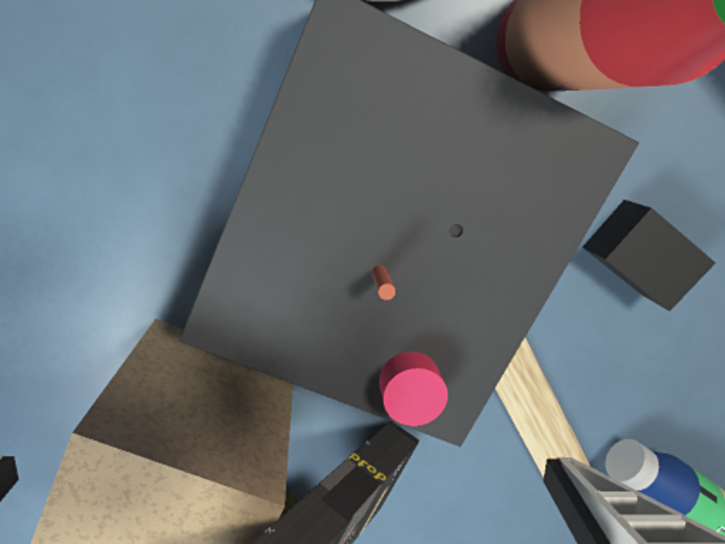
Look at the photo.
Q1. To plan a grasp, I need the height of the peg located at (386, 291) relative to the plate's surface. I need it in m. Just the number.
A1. 0.030

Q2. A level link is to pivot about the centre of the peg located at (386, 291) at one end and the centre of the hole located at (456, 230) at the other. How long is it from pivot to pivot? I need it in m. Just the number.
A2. 0.043

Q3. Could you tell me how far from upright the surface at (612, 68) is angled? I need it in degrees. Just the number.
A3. 0

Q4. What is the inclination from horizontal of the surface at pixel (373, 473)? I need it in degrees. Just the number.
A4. 90

